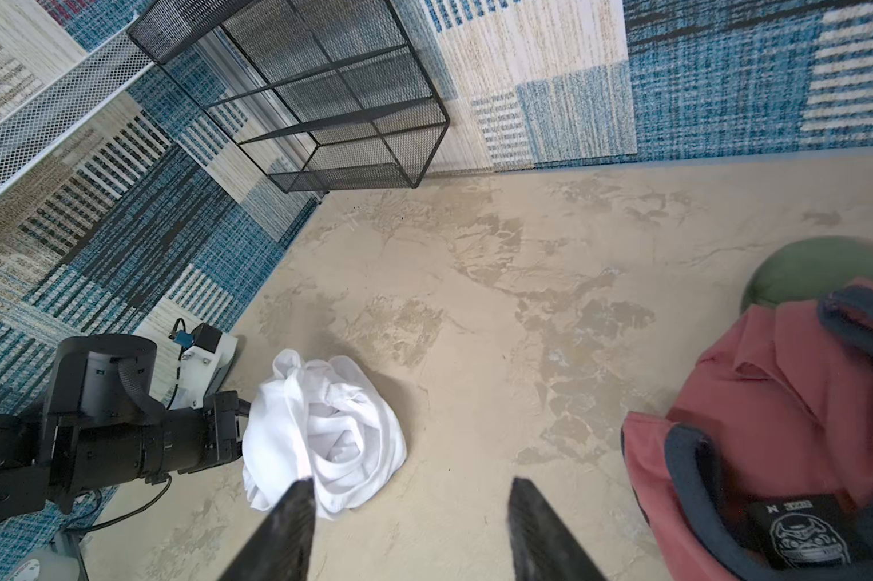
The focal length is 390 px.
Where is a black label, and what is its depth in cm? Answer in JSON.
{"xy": [804, 531], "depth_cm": 18.4}
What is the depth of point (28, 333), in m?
0.566
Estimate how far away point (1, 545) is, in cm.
57.3
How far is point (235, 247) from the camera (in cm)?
77.7
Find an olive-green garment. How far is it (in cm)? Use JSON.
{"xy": [812, 267], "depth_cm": 28.7}
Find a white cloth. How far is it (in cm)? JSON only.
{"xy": [324, 431], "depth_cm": 39.9}
